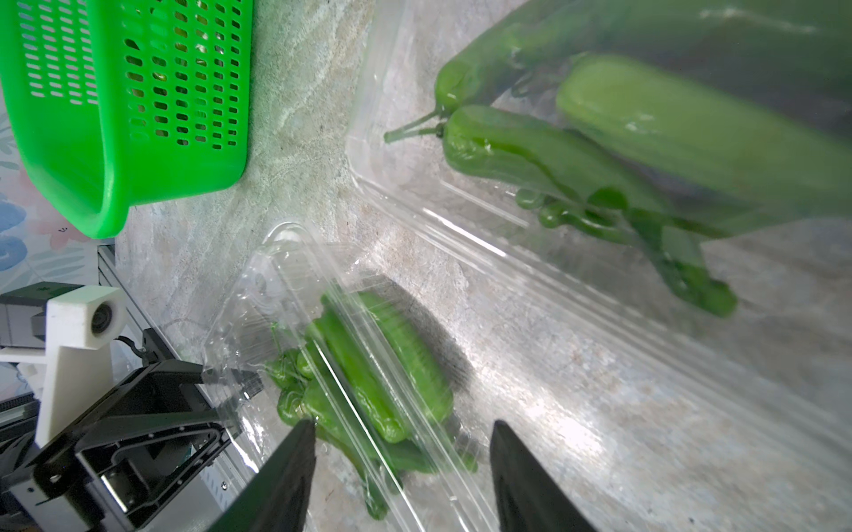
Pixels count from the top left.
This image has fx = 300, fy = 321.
1. In the wrist camera image, what side-to-side and up-down translation aligns the tool tip with the green basket at [125, 76]? Answer in inches. Answer in JSON. Count right and up as positive.
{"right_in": -6, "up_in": 4}
2. Distance the end effector must still advance to draw even with the green basket at [125, 76]? Answer in inches. Answer in JSON.
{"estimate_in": 5}
